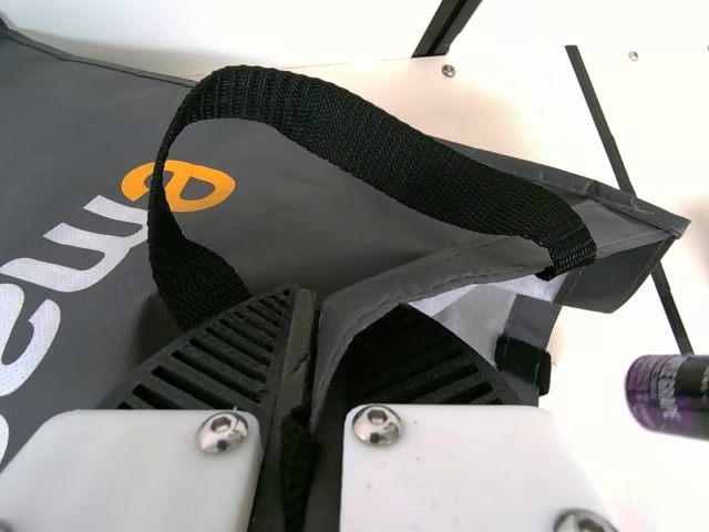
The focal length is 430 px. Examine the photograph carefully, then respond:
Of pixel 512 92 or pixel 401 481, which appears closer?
pixel 401 481

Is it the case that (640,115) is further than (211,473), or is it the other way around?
(640,115)

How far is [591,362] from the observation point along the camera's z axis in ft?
1.33

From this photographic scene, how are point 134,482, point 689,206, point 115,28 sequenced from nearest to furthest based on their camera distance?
point 134,482
point 115,28
point 689,206

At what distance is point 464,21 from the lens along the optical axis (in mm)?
398

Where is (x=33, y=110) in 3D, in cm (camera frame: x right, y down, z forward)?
(-19.7, -9.1, 26.3)

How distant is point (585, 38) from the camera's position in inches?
19.02

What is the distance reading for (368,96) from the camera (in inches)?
16.17

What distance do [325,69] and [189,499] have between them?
0.40 metres

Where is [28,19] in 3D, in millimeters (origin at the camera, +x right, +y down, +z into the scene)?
(-212, -156, 279)

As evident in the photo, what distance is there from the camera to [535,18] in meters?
0.42

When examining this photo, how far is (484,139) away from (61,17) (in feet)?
1.18

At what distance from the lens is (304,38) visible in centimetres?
36.5

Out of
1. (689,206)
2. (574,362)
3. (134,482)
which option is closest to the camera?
(134,482)

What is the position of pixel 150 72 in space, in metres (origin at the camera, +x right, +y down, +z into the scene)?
(-0.162, -0.147, 0.339)

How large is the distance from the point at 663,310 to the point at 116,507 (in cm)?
51.6

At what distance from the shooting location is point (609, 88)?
1.604 feet

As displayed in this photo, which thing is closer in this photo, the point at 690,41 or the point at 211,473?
the point at 211,473

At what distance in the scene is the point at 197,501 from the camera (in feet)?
0.21

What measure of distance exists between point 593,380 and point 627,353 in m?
0.05

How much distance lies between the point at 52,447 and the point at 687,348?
53.9 cm

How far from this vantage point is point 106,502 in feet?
0.20

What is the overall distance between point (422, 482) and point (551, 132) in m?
0.47
